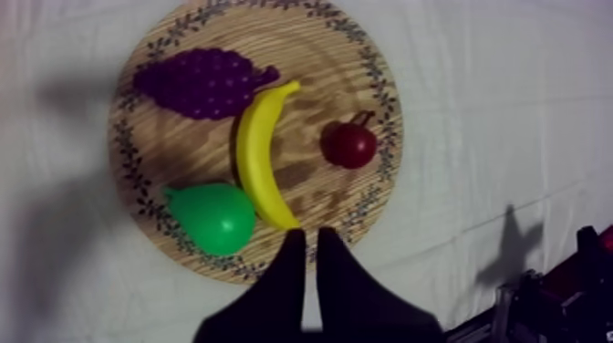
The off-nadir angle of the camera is 18°.
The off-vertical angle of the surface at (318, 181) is 88°.
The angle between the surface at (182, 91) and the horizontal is 18°.
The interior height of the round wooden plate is 1.3 centimetres.
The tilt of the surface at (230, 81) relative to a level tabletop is 12°.
